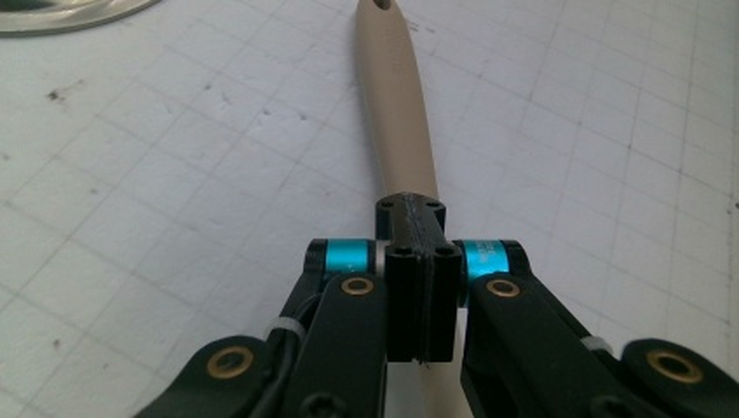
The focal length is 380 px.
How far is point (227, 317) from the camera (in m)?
0.114
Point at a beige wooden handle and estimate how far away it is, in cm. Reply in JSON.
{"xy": [389, 68], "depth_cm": 13.6}
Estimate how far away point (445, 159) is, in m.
0.149
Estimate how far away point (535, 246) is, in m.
0.139
